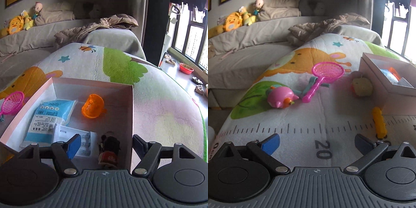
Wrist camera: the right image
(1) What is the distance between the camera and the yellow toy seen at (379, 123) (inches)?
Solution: Somewhere near 7.0 in.
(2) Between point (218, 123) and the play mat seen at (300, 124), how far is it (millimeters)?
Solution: 1049 mm
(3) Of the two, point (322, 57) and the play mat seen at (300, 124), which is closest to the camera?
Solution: The play mat seen at (300, 124) sits closer.
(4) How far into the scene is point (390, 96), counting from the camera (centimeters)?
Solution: 18.0 cm or so.
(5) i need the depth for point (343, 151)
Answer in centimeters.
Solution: Depth: 15.5 cm.
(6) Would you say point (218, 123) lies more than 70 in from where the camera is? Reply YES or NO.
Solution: NO
